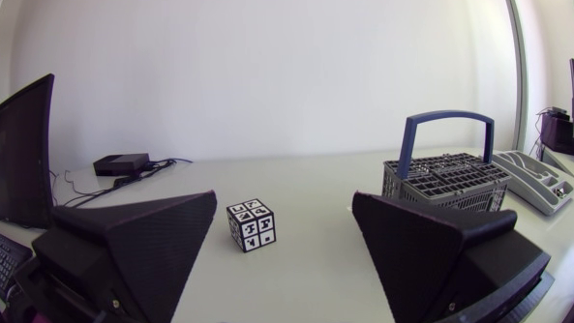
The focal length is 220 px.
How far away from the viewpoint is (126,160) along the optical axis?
651 millimetres

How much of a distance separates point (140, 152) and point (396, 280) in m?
0.983

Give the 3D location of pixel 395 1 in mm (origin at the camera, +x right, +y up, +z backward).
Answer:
(442, 629, -624)

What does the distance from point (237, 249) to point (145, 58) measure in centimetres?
79.4

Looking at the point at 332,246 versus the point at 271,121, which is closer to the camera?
the point at 332,246

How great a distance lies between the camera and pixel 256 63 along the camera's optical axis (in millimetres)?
700

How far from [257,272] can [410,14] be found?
1000mm

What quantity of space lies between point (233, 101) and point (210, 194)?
2.298 feet

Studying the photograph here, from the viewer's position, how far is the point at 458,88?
0.745 metres

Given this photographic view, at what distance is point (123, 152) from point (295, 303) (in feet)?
3.098

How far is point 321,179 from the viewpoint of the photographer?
60.2cm

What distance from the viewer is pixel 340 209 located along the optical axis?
449 millimetres

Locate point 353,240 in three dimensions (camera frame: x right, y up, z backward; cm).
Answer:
(11.4, -13.7, -34.8)

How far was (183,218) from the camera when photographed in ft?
0.240

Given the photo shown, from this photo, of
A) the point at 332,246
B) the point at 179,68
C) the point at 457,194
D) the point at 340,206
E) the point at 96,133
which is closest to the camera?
the point at 457,194

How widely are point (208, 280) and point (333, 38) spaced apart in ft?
2.579

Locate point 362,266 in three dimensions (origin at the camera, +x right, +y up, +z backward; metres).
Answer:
(0.111, -0.157, -0.286)

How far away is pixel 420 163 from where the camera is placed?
0.337m

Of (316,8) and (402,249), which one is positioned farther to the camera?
(316,8)

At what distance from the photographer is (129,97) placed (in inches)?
27.96

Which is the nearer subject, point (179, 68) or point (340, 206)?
point (340, 206)

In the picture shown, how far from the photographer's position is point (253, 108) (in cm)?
75.2

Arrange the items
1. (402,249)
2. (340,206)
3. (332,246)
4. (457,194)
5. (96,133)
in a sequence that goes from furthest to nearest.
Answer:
(96,133) → (340,206) → (332,246) → (457,194) → (402,249)
